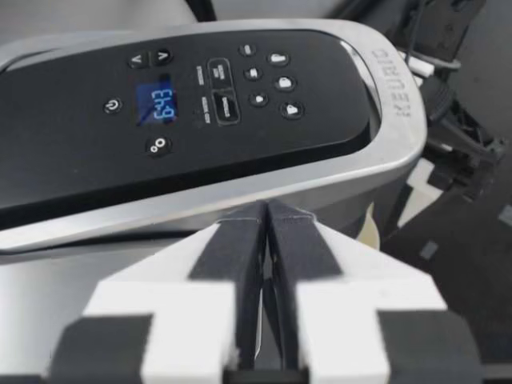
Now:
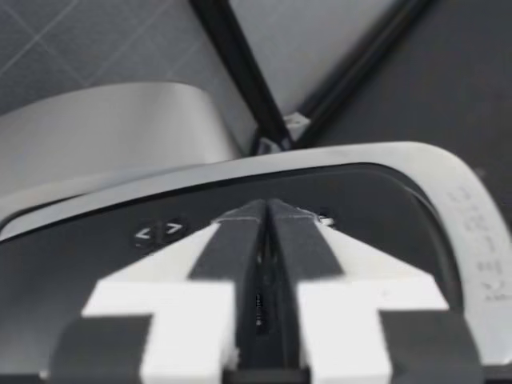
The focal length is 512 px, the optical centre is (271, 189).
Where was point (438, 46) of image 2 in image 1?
hidden
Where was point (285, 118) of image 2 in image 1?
hidden
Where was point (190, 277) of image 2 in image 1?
on the gripper
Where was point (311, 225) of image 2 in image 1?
on the gripper
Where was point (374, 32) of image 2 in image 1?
hidden
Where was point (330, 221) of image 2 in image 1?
[284, 58]
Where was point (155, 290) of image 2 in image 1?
on the gripper
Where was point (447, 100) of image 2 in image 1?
hidden
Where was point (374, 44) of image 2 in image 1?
hidden
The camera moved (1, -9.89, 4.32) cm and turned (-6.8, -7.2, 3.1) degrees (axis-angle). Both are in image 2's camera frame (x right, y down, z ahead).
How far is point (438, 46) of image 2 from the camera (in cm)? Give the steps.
Same point in image 1: hidden, so can't triangulate
Estimated depth ~ 52.1 cm
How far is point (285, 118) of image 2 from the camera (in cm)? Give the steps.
Same point in image 1: hidden, so can't triangulate
Estimated depth ~ 49.3 cm
